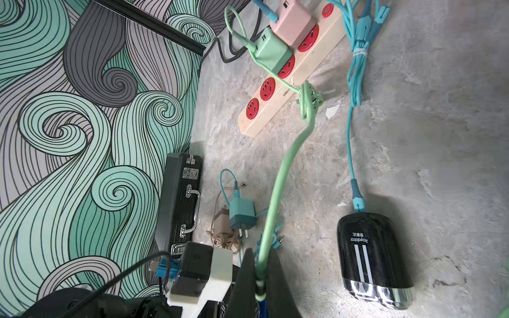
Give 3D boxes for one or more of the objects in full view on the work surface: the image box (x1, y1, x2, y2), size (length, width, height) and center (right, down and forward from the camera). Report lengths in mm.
- black electric shaver: [337, 212, 414, 309], [69, 49, 31], [111, 84, 166] mm

